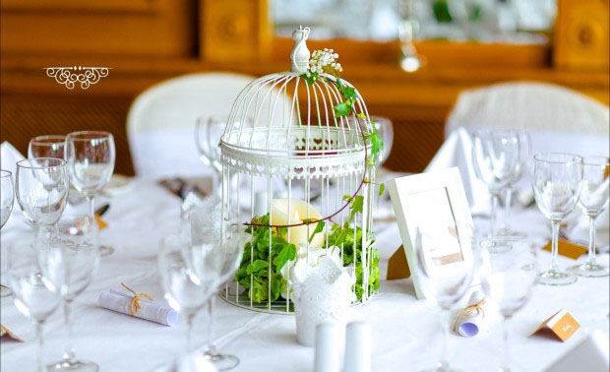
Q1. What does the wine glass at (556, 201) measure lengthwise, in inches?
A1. ~7.0in

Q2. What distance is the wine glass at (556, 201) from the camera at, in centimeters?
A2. ~188.3cm

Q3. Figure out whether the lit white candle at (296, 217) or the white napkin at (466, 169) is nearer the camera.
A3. the lit white candle

